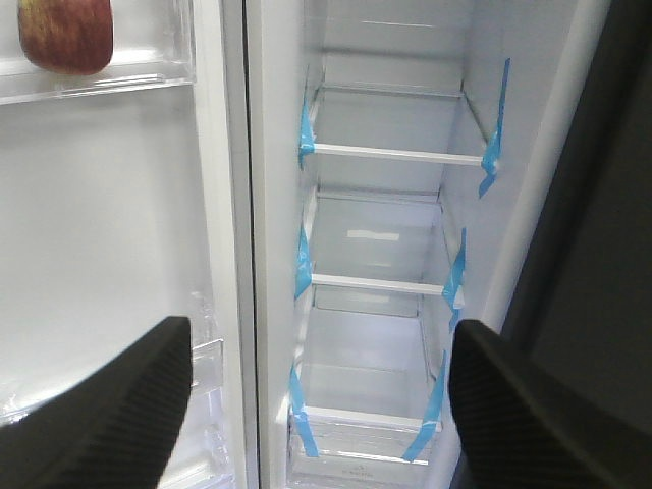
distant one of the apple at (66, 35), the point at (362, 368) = point at (362, 368)
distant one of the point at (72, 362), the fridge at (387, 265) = fridge at (387, 265)
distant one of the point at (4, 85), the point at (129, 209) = point at (129, 209)
